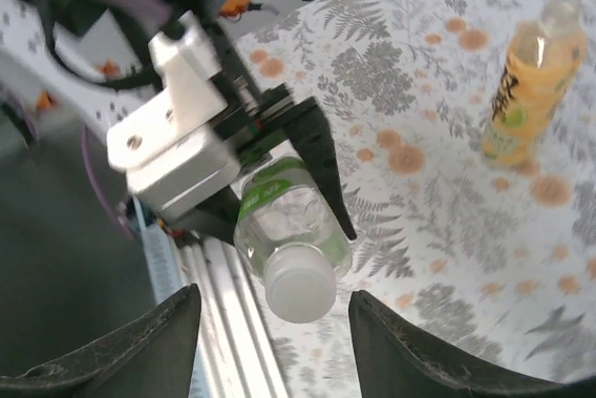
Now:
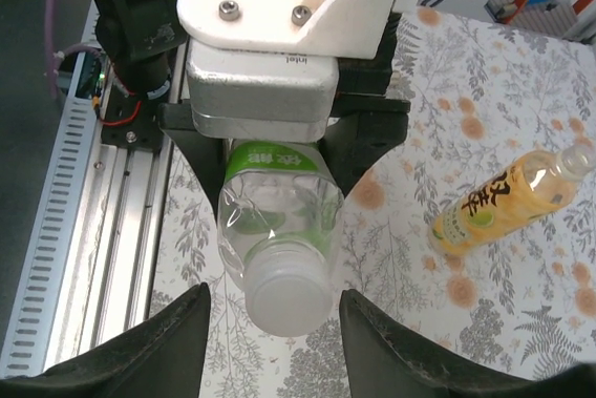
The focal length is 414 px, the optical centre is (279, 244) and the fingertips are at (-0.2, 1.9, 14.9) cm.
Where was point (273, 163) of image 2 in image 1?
[259, 200]
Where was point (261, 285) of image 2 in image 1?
[272, 287]
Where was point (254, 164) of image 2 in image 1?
[246, 209]
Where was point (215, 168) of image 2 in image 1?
[228, 229]
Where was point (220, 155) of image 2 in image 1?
[226, 217]
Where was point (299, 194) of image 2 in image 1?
[283, 210]
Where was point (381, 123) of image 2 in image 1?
[301, 125]
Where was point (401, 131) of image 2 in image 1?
[319, 121]
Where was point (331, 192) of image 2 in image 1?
[306, 195]
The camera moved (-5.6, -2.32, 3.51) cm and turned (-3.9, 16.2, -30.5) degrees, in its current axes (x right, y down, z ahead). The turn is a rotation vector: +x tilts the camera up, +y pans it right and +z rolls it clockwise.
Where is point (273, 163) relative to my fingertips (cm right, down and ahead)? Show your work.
Same point in image 1: (259, 200)
Lens distortion: small
With the camera's turn undone = (259, 200) rotated by (3.9, -16.2, 30.5) degrees = (177, 134)
Disparity in x = 177 - 273 = -96 px
Pixels from centre = 177 - 279 = -102 px
Depth = (focal length × move right - pixels from centre × move ahead) / disparity = (414 × (-5.6) - (-102) × 3.51) / (-96) = (-2318.4 - (-358.02)) / (-96) = -1960.38 / (-96) = 20.4 cm
Right of the camera = (x - centre x) × depth / focal length = (273 - 279) × 20.4 / 414 = -0.3 cm
Down from the camera = (y - centre y) × depth / focal length = (163 - 244) × 20.4 / 414 = -4.0 cm
From the fingertips = (right, down, depth) - fingertips = (-0.3, -4.0, 20.4) - (-0.2, 1.9, 14.9) = (-0.1, -5.9, 5.5) cm
Between the fingers? no
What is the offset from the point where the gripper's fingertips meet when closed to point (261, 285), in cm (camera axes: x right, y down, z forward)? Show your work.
Same point in image 1: (272, 287)
Lens distortion: small
With the camera's turn undone = (272, 287) rotated by (3.9, -16.2, 30.5) degrees = (142, 220)
Disparity in x = 142 - 261 = -119 px
Pixels from centre = 142 - 279 = -137 px
Depth = (focal length × move right - pixels from centre × move ahead) / disparity = (414 × (-5.6) - (-137) × 3.51) / (-119) = (-2318.4 - (-480.87)) / (-119) = -1837.53 / (-119) = 15.4 cm
Right of the camera = (x - centre x) × depth / focal length = (261 - 279) × 15.4 / 414 = -0.7 cm
Down from the camera = (y - centre y) × depth / focal length = (285 - 244) × 15.4 / 414 = 1.5 cm
From the fingertips = (right, down, depth) - fingertips = (-0.7, 1.5, 15.4) - (-0.2, 1.9, 14.9) = (-0.5, -0.4, 0.5) cm
Between the fingers? maybe
